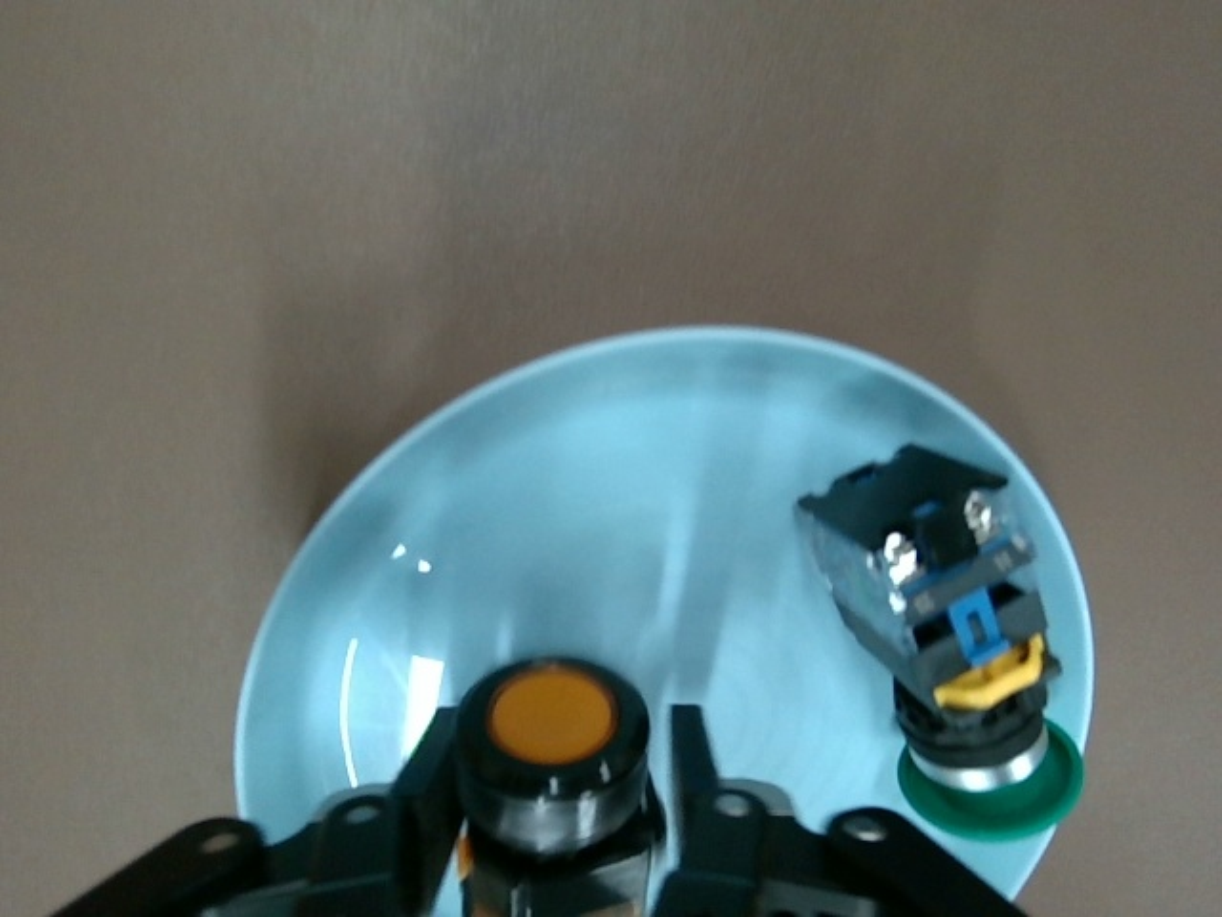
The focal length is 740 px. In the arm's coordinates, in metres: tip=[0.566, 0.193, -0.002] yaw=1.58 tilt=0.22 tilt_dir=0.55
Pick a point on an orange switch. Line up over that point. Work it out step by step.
Orange switch: pixel (550, 723)
Going straight down, the gripper lands at: (570, 746)
Offset right in the picture ≈ -0.004 m
Offset up in the picture ≈ 0.025 m
Picture right, in the arm's axes = (cos(yaw), sin(yaw)) = (cos(1.58), sin(1.58)) = (-0.009, 1.000)
Picture up, in the arm's axes = (-sin(yaw), cos(yaw)) = (-1.000, -0.009)
Move = offset right · picture right + offset up · picture up = -0.004 · (-0.009, 1.000) + 0.025 · (-1.000, -0.009) = (-0.025, -0.004) m
New position = tip + move = (0.566, 0.193) + (-0.025, -0.004) = (0.541, 0.189) m
Length of the move = √((-0.025)² + (-0.004)²) = 0.025 m
Lined up before moving (within 0.02 m)? 0.025 ≥ 0.02, so no
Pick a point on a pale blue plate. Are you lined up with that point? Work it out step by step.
Pale blue plate: pixel (575, 480)
Going straight down, the gripper lands at: (570, 746)
Offset right in the picture ≈ 0.004 m
Offset up in the picture ≈ 0.060 m
Picture right, in the arm's axes = (cos(yaw), sin(yaw)) = (cos(1.58), sin(1.58)) = (-0.009, 1.000)
Picture up, in the arm's axes = (-sin(yaw), cos(yaw)) = (-1.000, -0.009)
Move = offset right · picture right + offset up · picture up = 0.004 · (-0.009, 1.000) + 0.060 · (-1.000, -0.009) = (-0.060, 0.003) m
New position = tip + move = (0.566, 0.193) + (-0.060, 0.003) = (0.506, 0.196) m
Length of the move = √((-0.060)² + 0.003²) = 0.060 m
Lined up (within 0.02 m)? 0.060 ≥ 0.02, so no
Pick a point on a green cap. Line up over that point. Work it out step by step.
Green cap: pixel (1033, 797)
Going straight down, the gripper lands at: (570, 746)
Offset right in the picture ≈ 0.094 m
Offset up in the picture ≈ -0.003 m
Picture right, in the arm's axes = (cos(yaw), sin(yaw)) = (cos(1.58), sin(1.58)) = (-0.009, 1.000)
Picture up, in the arm's axes = (-sin(yaw), cos(yaw)) = (-1.000, -0.009)
Move = offset right · picture right + offset up · picture up = 0.094 · (-0.009, 1.000) + (-0.003) · (-1.000, -0.009) = (0.002, 0.094) m
New position = tip + move = (0.566, 0.193) + (0.002, 0.094) = (0.568, 0.287) m
Length of the move = √(0.002² + 0.094²) = 0.094 m
Lined up before moving (within 0.02 m)? 0.094 ≥ 0.02, so no
